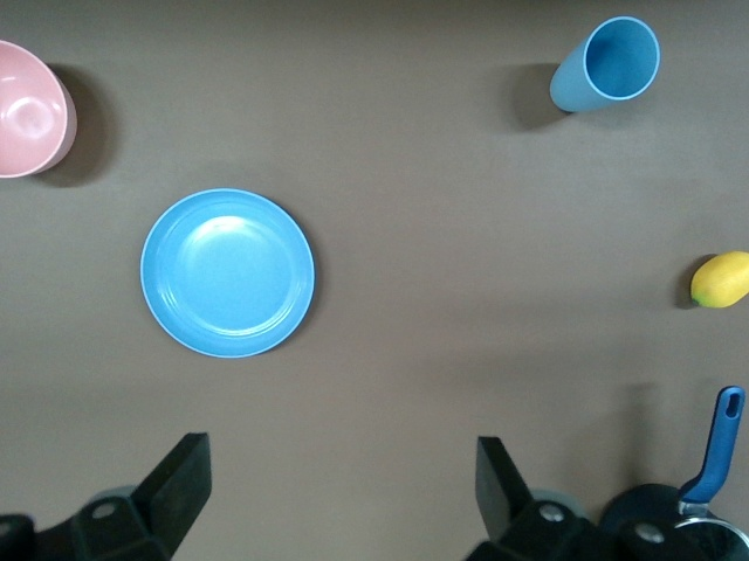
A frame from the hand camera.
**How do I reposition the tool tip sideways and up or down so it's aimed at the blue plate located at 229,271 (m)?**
left by 0.161 / up by 0.028

